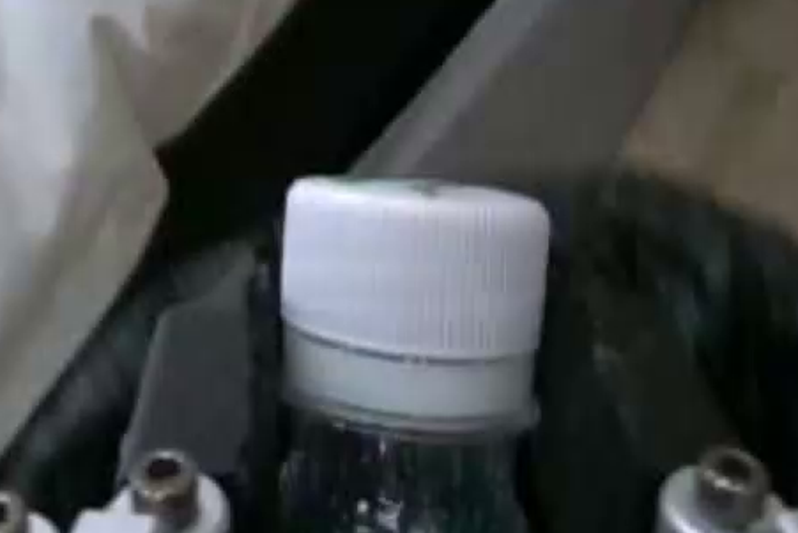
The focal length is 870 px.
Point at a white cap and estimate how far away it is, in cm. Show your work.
Location: (416, 280)
Edge pixels: (279, 292), (542, 316)
Size in pixels = sqrt((542 - 279)**2 + (316 - 292)**2) = 264 px
Actual size ~ 3.5 cm
Depth = focal length * actual size / size in pixels = 870 * 3.5 / 264 = 11.5 cm
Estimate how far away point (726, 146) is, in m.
0.835
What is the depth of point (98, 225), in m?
0.558
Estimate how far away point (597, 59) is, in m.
0.849
